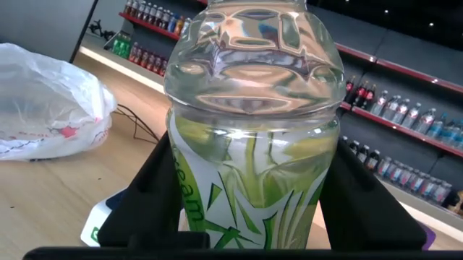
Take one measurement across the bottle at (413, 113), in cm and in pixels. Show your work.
Actual size ~ 20.6 cm
Edges: (405, 127), (419, 103)
Size in pixels = sqrt((419 - 405)**2 + (127 - 103)**2) = 28 px
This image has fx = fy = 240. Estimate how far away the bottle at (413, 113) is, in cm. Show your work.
Depth = focal length * actual size / size in pixels = 240 * 20.6 / 28 = 176.6 cm
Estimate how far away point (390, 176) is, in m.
1.833
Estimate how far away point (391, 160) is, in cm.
186.2
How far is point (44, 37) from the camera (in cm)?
72.3
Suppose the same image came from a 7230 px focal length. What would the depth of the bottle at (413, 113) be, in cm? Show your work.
Depth = focal length * actual size / size in pixels = 7230 * 20.6 / 28 = 5319.2 cm
